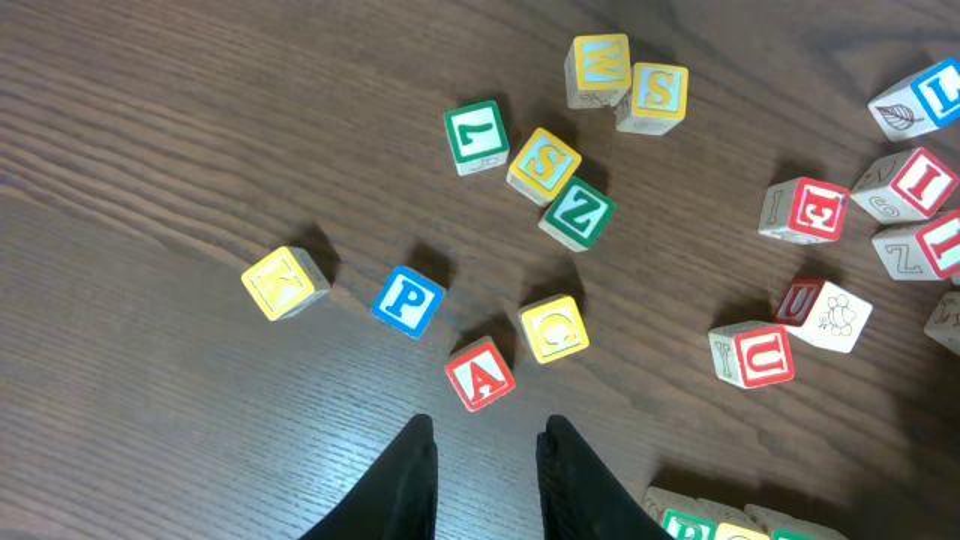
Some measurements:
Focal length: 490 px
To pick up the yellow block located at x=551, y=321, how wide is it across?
32 millimetres.

